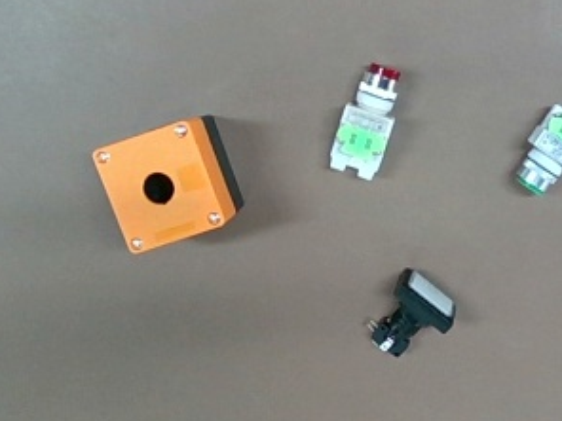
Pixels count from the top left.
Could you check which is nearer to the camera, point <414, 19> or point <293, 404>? point <414, 19>
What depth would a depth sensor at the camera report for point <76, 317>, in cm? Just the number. 62.1
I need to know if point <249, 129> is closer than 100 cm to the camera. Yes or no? Yes
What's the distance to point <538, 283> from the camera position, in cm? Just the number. 55.3
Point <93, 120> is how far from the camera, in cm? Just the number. 58.4
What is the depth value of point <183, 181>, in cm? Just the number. 51.7
